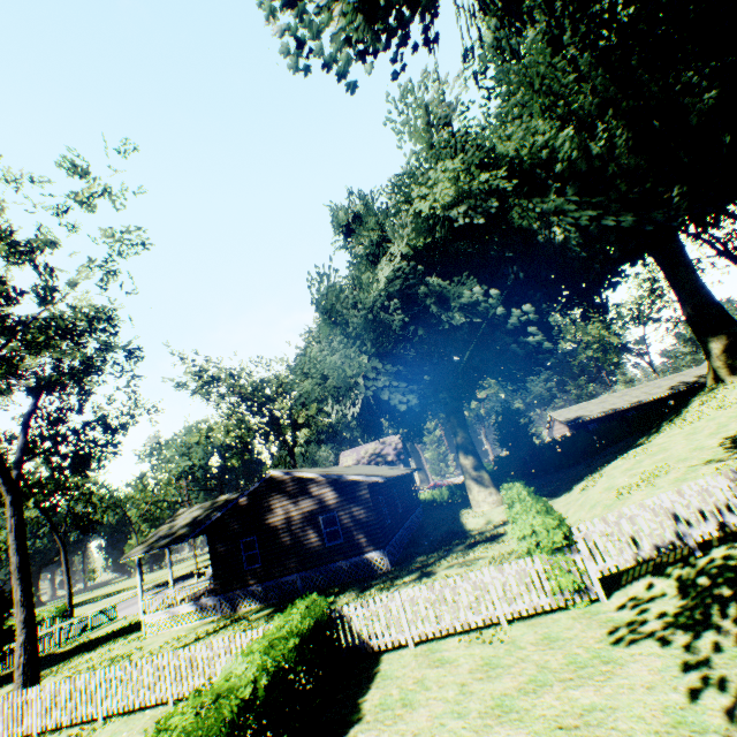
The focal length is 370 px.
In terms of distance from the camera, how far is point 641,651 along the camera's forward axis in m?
6.94

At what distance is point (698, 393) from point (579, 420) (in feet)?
87.4

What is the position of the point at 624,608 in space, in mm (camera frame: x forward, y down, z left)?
(8555, 5574, -5948)

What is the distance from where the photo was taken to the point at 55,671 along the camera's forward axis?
19500 millimetres

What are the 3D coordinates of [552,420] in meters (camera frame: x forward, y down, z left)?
(57.12, 8.12, -28.47)

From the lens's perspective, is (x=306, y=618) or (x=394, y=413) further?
(x=394, y=413)

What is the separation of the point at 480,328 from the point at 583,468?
1869 centimetres

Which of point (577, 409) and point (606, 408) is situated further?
point (577, 409)

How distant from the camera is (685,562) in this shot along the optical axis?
357 inches

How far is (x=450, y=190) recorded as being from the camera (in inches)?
786

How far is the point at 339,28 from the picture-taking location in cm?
648

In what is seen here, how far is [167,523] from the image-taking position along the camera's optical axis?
25.9 metres

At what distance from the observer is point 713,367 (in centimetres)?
2253

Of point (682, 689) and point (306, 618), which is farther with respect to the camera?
point (306, 618)

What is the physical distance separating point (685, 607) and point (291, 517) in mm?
17435

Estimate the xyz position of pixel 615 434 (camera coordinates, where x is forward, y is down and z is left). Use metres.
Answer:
(39.78, 7.15, -26.67)

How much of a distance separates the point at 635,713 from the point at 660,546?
486 centimetres

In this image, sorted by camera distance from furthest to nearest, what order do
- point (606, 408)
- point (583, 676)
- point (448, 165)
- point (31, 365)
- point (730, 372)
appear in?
1. point (606, 408)
2. point (730, 372)
3. point (31, 365)
4. point (448, 165)
5. point (583, 676)

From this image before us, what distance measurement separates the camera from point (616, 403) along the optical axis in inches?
1951

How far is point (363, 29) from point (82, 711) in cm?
1950

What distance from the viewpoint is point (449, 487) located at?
42.5 metres

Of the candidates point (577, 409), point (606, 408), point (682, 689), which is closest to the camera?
point (682, 689)

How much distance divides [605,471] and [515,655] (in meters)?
14.7
